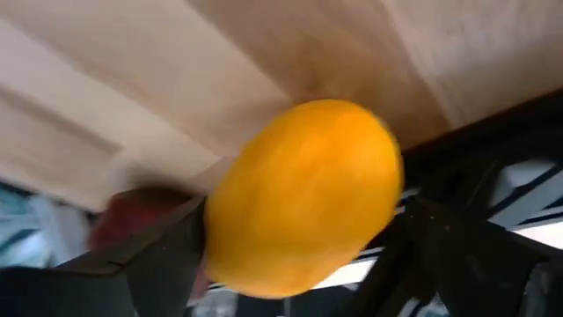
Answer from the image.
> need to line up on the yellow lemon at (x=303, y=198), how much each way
0.6 cm to the left, 1.2 cm up
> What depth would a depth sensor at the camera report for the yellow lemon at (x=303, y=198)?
9.1 cm
